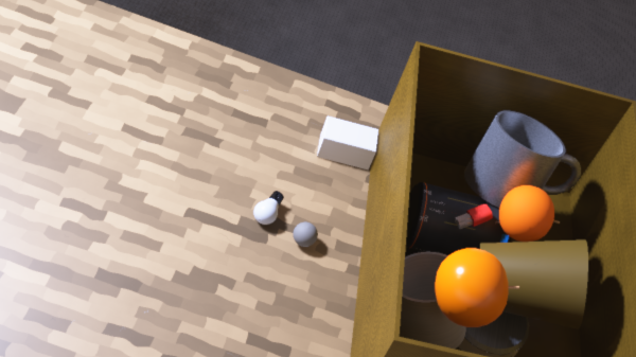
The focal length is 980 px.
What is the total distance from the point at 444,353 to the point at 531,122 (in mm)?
371

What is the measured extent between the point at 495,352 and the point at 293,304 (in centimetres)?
21.4

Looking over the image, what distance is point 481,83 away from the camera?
42.96 inches

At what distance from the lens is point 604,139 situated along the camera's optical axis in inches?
44.65

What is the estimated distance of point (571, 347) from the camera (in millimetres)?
1062

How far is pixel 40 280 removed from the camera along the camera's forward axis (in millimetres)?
967

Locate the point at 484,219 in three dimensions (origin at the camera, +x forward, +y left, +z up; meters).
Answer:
(1.036, -0.178, -0.044)

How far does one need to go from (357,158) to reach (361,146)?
20 mm

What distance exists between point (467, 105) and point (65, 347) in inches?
20.19

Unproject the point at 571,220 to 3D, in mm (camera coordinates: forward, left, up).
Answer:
(1181, -309, -52)

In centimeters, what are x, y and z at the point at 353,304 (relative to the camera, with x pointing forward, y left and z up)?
(103.4, -3.8, -13.3)

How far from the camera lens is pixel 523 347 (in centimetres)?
104.6

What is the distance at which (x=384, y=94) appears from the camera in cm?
254.0

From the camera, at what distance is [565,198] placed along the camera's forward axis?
120.4 centimetres

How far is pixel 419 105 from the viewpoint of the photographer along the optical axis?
1.129 m

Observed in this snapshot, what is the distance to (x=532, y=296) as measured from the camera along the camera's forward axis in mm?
966

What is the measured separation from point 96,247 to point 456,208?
37.8 cm
